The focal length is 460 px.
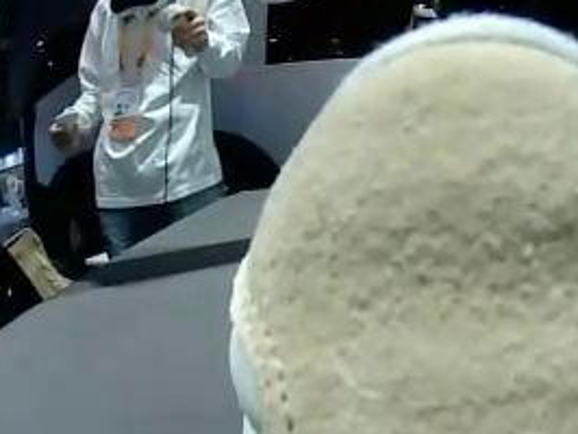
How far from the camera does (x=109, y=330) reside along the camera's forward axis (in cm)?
31.9

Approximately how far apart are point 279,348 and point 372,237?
0.017 m

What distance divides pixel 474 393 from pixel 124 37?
135.1 cm

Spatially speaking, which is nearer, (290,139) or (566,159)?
(566,159)

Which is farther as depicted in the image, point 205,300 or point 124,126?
point 124,126

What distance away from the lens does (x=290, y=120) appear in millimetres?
2604

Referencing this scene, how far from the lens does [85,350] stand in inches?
11.40

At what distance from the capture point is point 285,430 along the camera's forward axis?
50 millimetres

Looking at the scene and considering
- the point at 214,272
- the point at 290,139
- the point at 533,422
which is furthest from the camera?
the point at 290,139

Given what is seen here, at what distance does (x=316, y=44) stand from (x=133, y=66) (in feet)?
5.162

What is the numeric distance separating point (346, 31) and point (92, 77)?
1.668m

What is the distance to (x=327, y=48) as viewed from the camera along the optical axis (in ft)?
8.353

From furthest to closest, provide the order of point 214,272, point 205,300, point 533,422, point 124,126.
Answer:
1. point 124,126
2. point 214,272
3. point 205,300
4. point 533,422

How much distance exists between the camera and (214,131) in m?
2.713

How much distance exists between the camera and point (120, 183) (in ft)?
4.093

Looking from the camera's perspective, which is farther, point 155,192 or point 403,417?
point 155,192

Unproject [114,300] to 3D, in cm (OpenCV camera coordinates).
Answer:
(-16.0, 6.5, 38.7)

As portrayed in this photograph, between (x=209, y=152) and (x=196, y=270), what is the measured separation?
91.6 centimetres

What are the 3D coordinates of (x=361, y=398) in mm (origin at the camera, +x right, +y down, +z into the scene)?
(7, 20, 47)

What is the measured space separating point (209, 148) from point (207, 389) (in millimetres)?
1149

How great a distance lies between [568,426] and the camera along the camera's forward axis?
38 millimetres

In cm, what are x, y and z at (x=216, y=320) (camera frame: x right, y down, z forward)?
(-5.2, 6.8, 31.1)

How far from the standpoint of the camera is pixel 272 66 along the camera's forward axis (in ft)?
8.431
